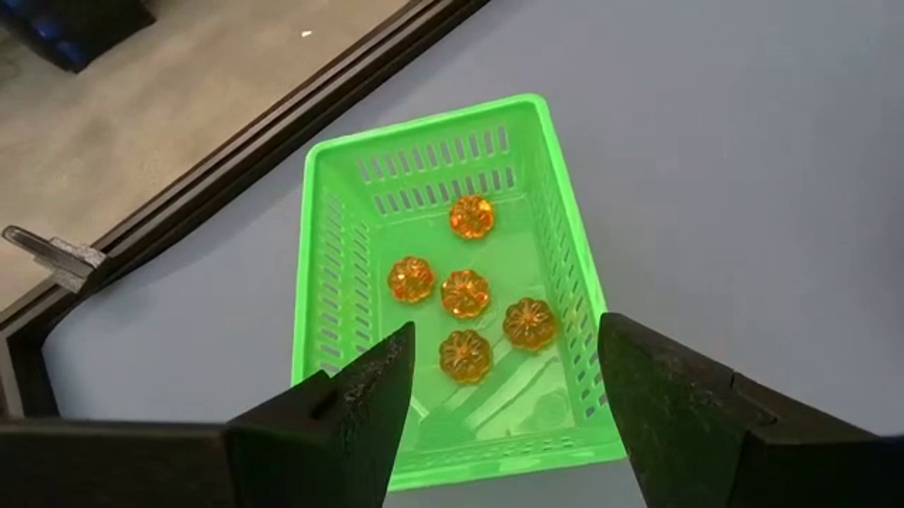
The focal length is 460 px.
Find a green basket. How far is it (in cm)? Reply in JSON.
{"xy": [328, 212], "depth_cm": 21.6}
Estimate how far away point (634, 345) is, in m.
0.086
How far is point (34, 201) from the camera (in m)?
1.574
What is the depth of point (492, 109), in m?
0.207
